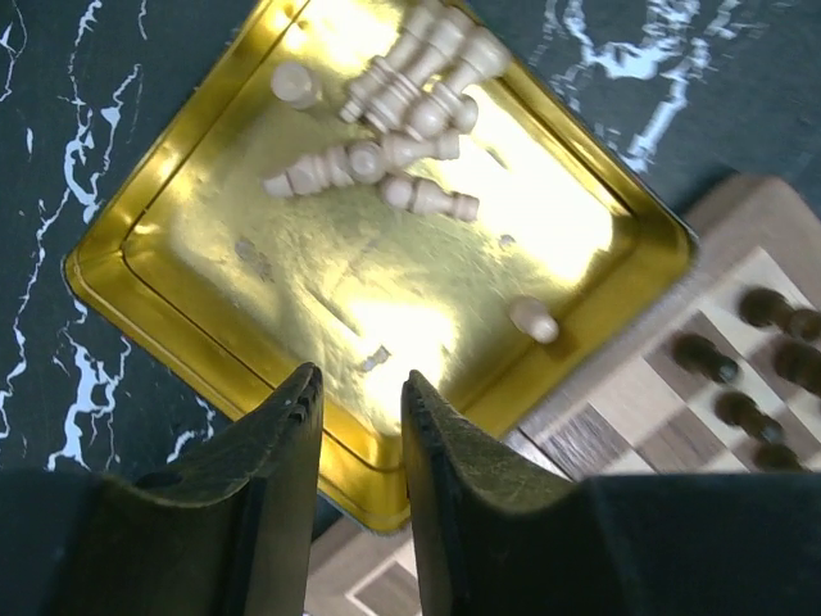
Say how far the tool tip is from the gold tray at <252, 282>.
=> 11.8 centimetres
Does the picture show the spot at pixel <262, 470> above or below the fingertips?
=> Below
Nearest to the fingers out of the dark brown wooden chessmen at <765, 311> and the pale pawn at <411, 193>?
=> The pale pawn
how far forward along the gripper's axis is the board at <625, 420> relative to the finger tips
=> 3.6 centimetres
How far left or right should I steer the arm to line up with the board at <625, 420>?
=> 11.4 centimetres to the right
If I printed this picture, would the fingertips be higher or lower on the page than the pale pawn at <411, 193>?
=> Lower
